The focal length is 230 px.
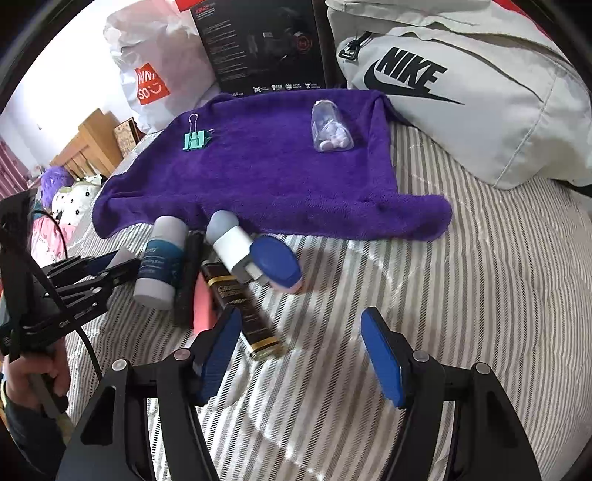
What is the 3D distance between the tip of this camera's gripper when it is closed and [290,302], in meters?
0.023

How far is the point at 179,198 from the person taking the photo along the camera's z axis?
172 millimetres

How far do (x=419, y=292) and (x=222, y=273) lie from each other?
0.454 ft

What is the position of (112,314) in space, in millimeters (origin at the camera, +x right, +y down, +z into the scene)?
(-194, 65, 167)

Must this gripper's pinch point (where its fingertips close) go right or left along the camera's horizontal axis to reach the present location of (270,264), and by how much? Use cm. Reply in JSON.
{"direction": "left", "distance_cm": 1.9}

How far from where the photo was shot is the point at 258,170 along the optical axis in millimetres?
220

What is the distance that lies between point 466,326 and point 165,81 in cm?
51.5

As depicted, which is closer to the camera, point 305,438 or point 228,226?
point 305,438

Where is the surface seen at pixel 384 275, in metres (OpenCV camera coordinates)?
(0.057, 0.016, 0.148)

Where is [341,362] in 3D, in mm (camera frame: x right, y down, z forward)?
(24, 67, 125)

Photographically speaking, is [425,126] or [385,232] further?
[425,126]

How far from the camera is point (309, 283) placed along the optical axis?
6.12 inches

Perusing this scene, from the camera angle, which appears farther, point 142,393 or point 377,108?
point 377,108

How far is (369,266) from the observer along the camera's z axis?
0.153 meters

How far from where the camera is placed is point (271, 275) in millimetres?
127

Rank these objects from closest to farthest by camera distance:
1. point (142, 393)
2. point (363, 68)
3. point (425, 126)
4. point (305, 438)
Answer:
point (142, 393)
point (305, 438)
point (425, 126)
point (363, 68)

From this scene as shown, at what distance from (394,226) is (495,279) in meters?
0.099

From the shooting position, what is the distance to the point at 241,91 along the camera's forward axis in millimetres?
341

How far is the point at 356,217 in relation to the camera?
0.136 metres

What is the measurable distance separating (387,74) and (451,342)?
0.909 ft

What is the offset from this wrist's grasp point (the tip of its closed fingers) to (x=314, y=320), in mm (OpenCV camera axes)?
(8, 8, 12)

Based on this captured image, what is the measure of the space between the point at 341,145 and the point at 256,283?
155mm

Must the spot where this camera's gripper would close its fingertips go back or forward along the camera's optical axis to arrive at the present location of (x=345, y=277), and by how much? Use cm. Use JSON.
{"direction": "forward", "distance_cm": 2.4}

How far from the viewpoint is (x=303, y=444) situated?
0.100 m

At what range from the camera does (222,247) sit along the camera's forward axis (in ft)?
0.503

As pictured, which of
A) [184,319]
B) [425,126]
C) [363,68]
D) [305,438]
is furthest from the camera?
[363,68]

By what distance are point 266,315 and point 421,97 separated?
25.4 cm
